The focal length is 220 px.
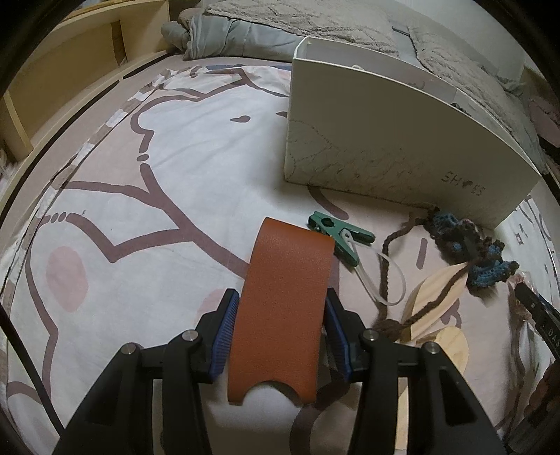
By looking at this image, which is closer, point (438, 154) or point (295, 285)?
point (295, 285)

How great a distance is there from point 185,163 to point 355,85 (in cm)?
16.1

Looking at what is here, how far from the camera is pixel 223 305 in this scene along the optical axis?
10.0 centimetres

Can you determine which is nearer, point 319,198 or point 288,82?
point 319,198

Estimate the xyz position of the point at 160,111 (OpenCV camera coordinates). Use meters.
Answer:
(-0.165, -0.181, 0.231)

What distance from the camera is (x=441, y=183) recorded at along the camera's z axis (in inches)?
6.04

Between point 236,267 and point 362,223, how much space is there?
10.5 centimetres

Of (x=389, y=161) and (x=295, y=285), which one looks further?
(x=389, y=161)

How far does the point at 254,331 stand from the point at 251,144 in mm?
186

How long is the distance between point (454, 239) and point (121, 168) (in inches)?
12.72

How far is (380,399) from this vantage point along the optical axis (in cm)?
4.4

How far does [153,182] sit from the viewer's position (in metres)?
0.166

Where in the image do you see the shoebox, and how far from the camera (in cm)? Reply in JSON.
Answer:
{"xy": [396, 151], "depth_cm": 14.1}

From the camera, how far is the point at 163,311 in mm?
113

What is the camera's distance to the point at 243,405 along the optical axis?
9.1cm

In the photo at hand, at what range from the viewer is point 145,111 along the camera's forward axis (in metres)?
0.223

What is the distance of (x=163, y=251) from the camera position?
13.5cm

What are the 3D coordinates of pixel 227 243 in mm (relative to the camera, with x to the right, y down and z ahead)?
(-35, 2, 146)
